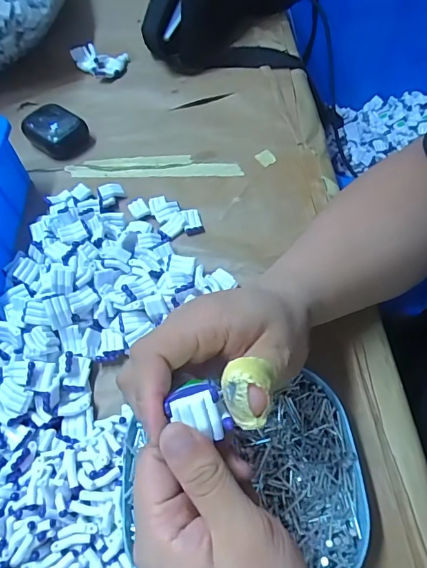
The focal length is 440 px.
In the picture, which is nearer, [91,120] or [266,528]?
[266,528]

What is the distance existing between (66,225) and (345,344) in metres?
0.262

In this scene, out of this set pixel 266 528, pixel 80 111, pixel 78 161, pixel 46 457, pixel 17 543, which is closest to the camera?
pixel 266 528

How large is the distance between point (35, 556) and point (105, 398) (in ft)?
0.352

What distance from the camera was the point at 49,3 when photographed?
1.760 ft

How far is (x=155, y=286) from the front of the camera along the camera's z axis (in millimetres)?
357

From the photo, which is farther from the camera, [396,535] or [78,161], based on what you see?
[78,161]

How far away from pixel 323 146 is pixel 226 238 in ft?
0.530

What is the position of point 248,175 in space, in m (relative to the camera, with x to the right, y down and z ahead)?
(0.036, -0.111, 0.447)

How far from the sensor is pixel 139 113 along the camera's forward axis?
1.680 ft

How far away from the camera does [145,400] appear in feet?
0.642

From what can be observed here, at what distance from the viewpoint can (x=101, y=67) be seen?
1.842 ft

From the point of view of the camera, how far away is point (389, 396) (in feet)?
1.045

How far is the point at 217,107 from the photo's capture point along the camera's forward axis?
1.703ft

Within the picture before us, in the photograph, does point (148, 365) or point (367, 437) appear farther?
point (367, 437)

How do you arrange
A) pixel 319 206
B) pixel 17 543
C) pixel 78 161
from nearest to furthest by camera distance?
pixel 17 543
pixel 319 206
pixel 78 161

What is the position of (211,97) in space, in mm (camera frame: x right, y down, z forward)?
(-3, -224, 524)

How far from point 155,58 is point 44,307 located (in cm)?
40.3

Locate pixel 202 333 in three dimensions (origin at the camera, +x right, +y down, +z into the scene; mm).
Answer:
(-5, 24, 213)

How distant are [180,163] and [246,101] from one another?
130 millimetres

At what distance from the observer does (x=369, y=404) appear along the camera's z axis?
312 mm

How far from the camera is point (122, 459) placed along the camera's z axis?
0.936ft

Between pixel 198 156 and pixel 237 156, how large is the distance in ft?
0.138
